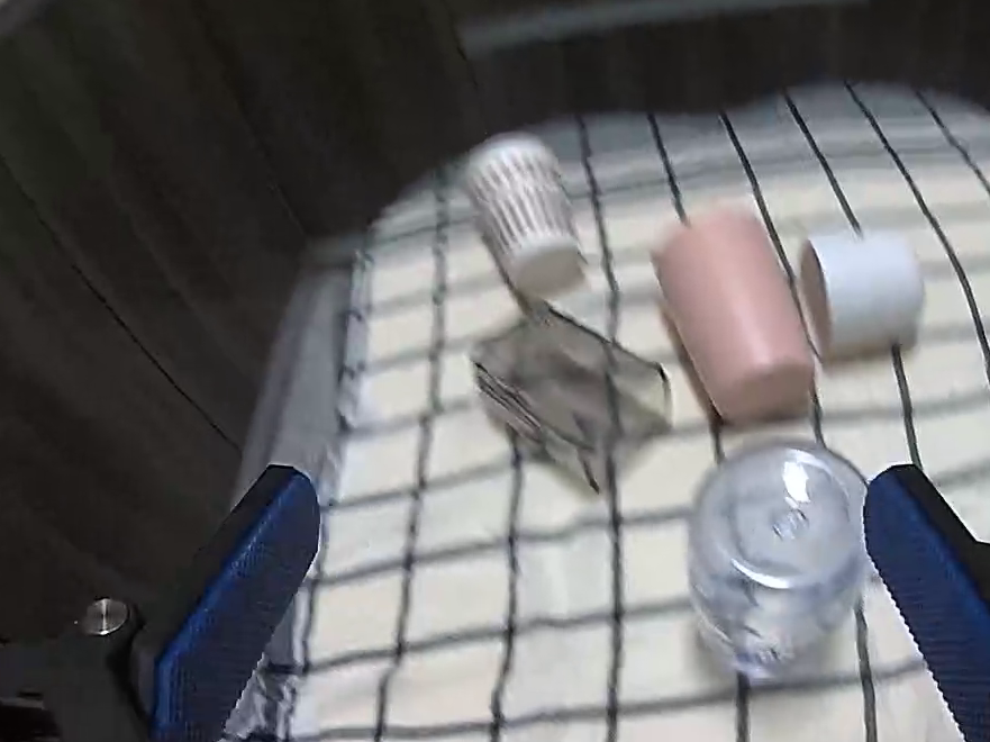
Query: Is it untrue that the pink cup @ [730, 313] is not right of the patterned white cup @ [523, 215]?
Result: Yes
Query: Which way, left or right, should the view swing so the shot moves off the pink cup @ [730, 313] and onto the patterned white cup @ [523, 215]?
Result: Left
